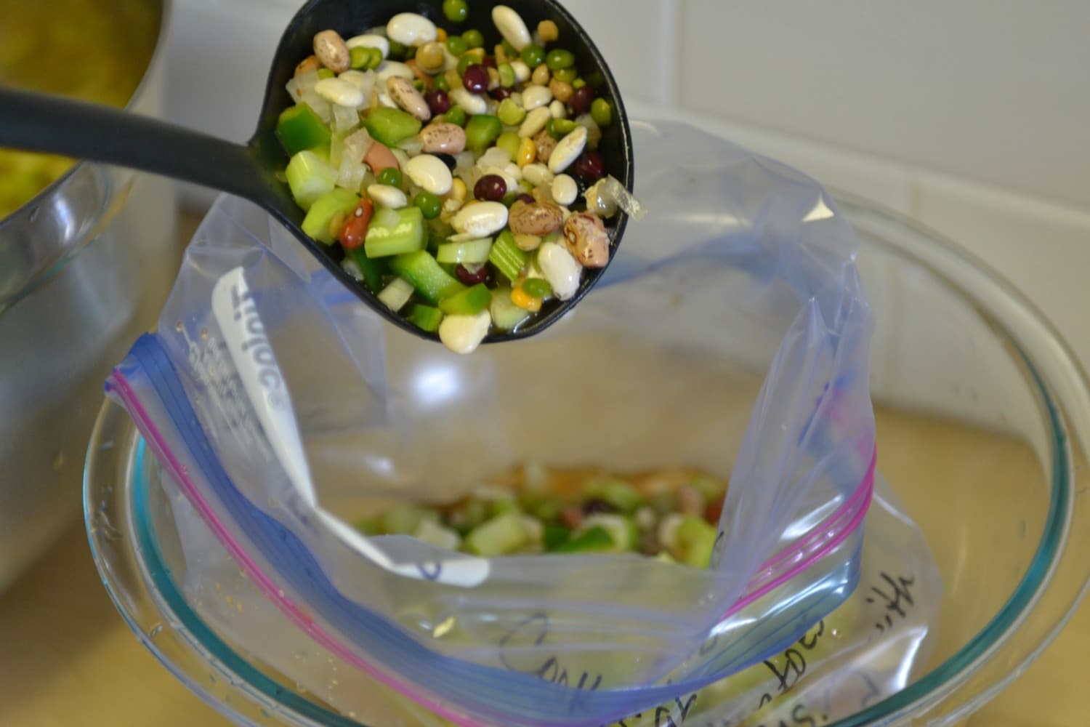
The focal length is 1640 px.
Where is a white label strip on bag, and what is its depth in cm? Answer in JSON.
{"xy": [288, 435], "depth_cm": 40.8}
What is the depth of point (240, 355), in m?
0.41
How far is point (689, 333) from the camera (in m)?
0.48
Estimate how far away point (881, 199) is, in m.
0.46
